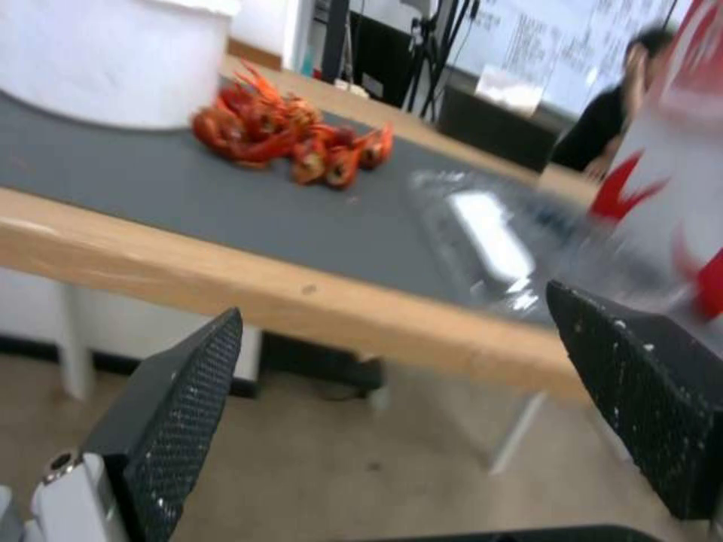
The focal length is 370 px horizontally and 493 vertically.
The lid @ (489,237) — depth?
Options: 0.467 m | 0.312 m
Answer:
0.312 m
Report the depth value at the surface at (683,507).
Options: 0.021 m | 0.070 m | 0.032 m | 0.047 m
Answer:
0.070 m
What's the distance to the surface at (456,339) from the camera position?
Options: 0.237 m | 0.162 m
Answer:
0.237 m
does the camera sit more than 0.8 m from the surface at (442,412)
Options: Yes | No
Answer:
Yes
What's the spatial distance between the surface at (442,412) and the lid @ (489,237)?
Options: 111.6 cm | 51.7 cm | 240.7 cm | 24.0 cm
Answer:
111.6 cm
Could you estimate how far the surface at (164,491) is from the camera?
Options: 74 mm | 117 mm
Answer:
74 mm
